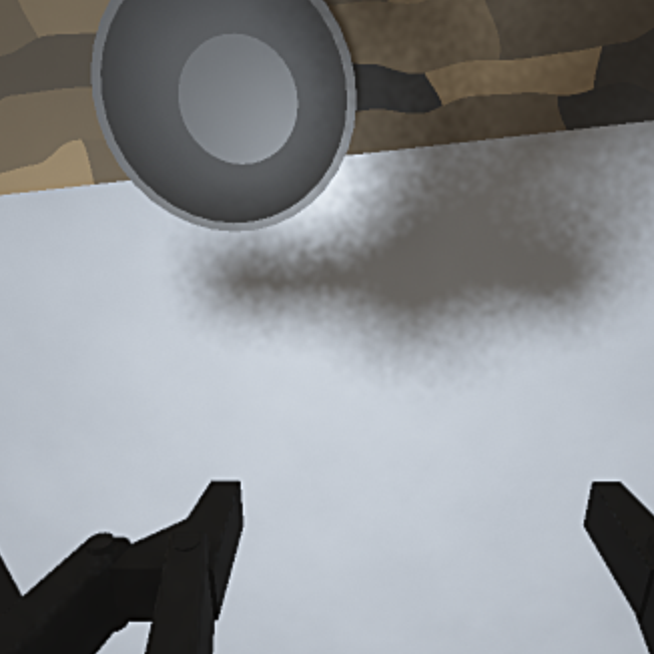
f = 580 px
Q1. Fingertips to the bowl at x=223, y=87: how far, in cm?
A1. Approx. 17.1 cm

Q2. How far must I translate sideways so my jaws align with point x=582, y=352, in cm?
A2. Right: 9.2 cm

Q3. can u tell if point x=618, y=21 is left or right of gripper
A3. Right

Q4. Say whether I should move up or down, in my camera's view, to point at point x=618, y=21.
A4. Up

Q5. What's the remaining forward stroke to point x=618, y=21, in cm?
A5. Approx. 13.9 cm

